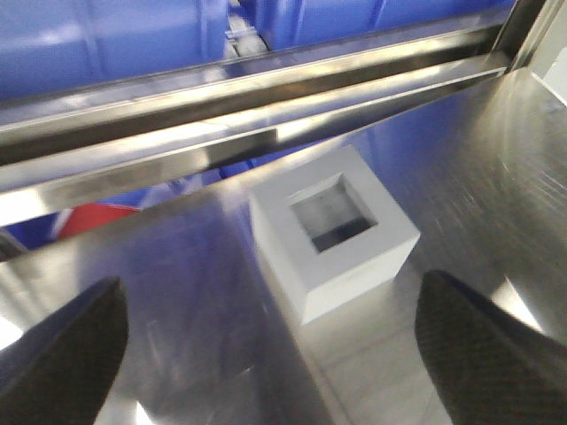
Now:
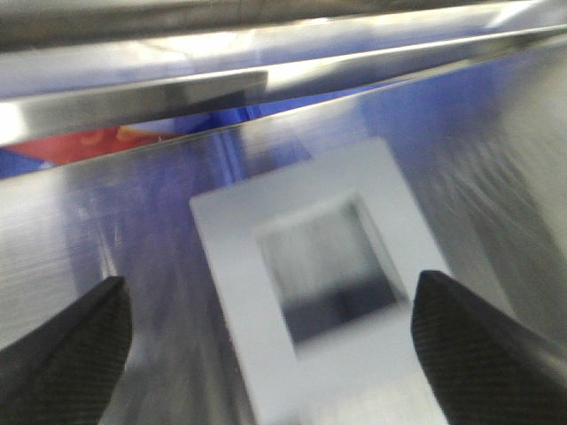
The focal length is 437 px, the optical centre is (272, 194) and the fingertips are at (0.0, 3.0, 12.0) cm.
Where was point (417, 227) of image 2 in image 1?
[378, 186]
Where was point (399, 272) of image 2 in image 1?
[371, 209]
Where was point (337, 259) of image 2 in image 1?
[336, 214]
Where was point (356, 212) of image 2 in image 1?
[344, 188]
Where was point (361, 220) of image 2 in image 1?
[347, 191]
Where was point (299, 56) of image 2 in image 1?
[296, 116]
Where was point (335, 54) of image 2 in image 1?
[322, 111]
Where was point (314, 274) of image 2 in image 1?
[324, 222]
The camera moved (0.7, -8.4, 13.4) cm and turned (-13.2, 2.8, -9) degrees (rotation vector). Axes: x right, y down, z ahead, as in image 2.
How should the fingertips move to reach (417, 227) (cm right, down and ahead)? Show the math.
Same point in image 1: (378, 186)
Lens distortion: small
Without the rotation = (378, 186) rotated by (13.2, -2.8, 9) degrees = (366, 100)
Disparity in y = 100 − 227 = -127 px
Pixels from centre = 100 − 194 = -94 px
Depth = (focal length × move down − pixels from centre × move ahead) ÷ disparity = (437 × (-8.4) − (-94) × 13.4) ÷ (-127) = (-3670.8 − (-1259.6)) ÷ (-127) = -2411.2 ÷ (-127) = 19.0 cm
Right of the camera = (x − centre x) × depth ÷ focal length = (417 − 272) × 19.0 ÷ 437 = 6.3 cm
Down from the camera = (y − centre y) × depth ÷ focal length = (227 − 194) × 19.0 ÷ 437 = 1.4 cm
From the fingertips = (right, down, depth) − fingertips = (6.3, 1.4, 19.0) − (0.0, 3.0, 12.0) = (6.3, -1.6, 7.0) cm
Would the fingertips close on that exact spot? no
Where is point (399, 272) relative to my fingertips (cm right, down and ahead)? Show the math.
Same point in image 1: (371, 209)
Lens distortion: small
Without the rotation = (371, 209) rotated by (13.2, -2.8, 9) degrees = (354, 122)
Disparity in y = 122 − 272 = -150 px
Pixels from centre = 122 − 194 = -72 px
Depth = (focal length × move down − pixels from centre × move ahead) ÷ disparity = (437 × (-8.4) − (-72) × 13.4) ÷ (-150) = (-3670.8 − (-964.8)) ÷ (-150) = -2706 ÷ (-150) = 18.0 cm
Right of the camera = (x − centre x) × depth ÷ focal length = (399 − 272) × 18.0 ÷ 437 = 5.2 cm
Down from the camera = (y − centre y) × depth ÷ focal length = (272 − 194) × 18.0 ÷ 437 = 3.2 cm
From the fingertips = (right, down, depth) − fingertips = (5.2, 3.2, 18.0) − (0.0, 3.0, 12.0) = (5.2, 0.2, 6.0) cm
Would the fingertips close on that exact spot? no
